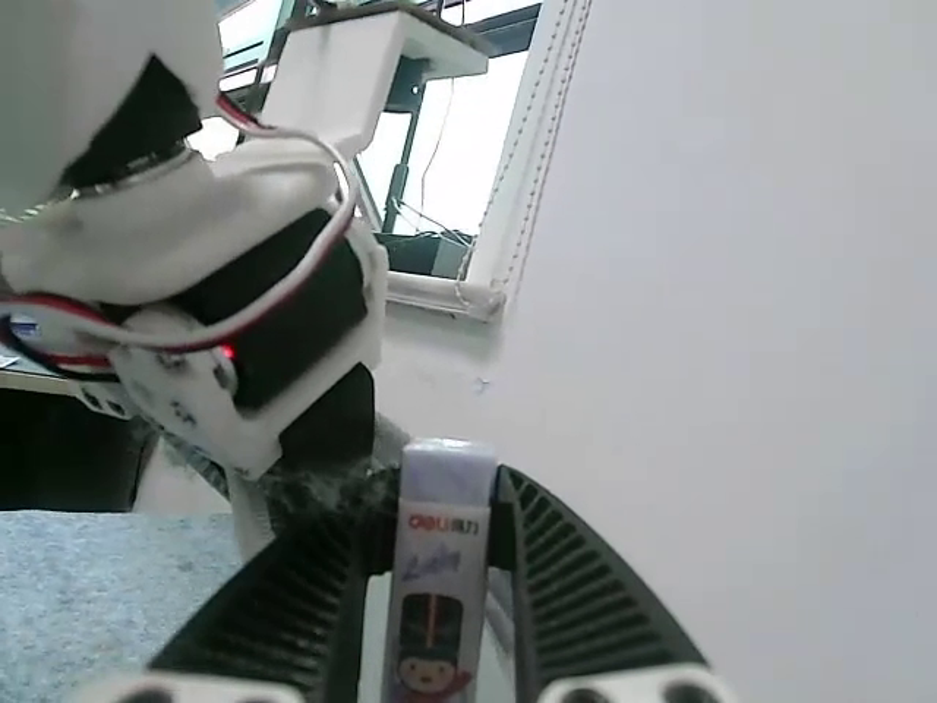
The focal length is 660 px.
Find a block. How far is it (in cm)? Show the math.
Position in the image: (437, 586)
Endpoints: (393, 568), (486, 577)
Apparent size = sqrt((486 - 393)^2 + (577 - 568)^2) = 93 px
Real size ≈ 1.7 cm
Depth = focal length * real size / apparent size = 660 * 1.7 / 93 = 12.1 cm
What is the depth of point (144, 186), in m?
0.115
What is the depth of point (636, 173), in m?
0.601
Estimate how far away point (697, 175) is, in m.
0.556
